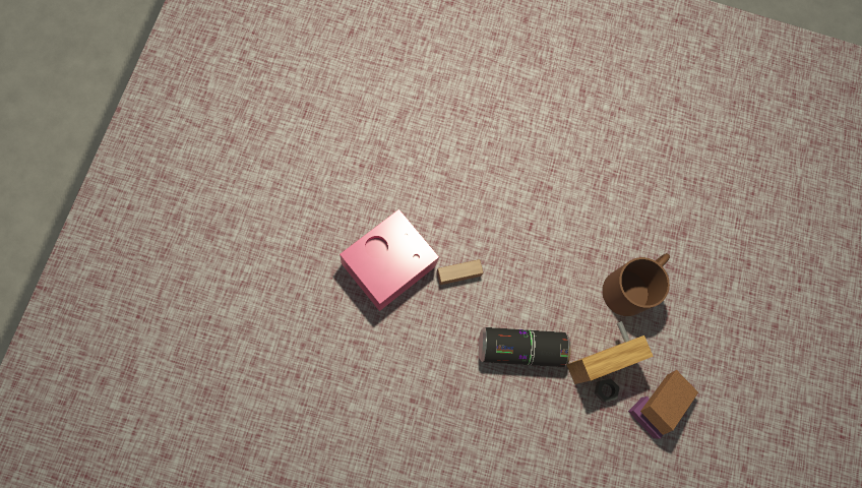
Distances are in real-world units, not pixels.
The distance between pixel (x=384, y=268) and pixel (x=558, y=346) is 0.285 m.
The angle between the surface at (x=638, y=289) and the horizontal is 0 degrees.
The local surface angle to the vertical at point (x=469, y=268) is 90 degrees.
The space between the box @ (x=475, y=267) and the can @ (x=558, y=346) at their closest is 0.083 m.
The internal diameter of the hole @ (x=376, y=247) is 0.035 m.
